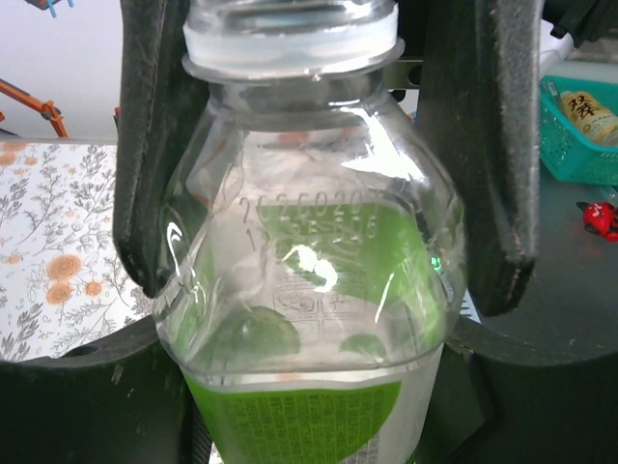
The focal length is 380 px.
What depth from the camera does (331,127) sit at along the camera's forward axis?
0.067m

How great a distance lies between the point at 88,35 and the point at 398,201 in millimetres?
703

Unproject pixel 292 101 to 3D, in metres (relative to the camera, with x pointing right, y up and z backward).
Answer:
(-0.002, 0.022, -0.062)

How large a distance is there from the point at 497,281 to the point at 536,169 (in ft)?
0.051

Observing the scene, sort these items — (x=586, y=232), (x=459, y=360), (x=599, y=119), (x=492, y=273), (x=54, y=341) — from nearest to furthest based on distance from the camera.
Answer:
1. (x=492, y=273)
2. (x=459, y=360)
3. (x=54, y=341)
4. (x=586, y=232)
5. (x=599, y=119)

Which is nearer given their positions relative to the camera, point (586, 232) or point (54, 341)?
point (54, 341)

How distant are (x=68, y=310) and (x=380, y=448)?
48.9 cm

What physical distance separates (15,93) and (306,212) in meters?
0.804

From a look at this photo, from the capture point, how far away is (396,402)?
0.073 m

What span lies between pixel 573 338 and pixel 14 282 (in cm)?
74.0

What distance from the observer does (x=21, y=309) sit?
1.484 ft

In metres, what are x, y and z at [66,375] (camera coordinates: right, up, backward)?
(-0.032, -0.019, -0.050)

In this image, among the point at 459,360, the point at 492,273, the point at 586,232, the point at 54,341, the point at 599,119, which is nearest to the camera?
the point at 492,273

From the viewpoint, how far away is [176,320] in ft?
0.228

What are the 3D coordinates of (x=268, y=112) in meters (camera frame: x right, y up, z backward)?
(-0.006, 0.020, -0.064)

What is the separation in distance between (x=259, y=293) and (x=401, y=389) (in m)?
0.033

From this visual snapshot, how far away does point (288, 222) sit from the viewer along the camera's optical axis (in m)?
0.065

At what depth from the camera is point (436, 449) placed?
8.5 centimetres

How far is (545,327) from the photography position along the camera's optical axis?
521 mm

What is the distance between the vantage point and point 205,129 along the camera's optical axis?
0.067 metres

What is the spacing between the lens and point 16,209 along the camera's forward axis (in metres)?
0.547

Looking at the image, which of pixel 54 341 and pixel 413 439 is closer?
pixel 413 439

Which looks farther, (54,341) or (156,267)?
(54,341)
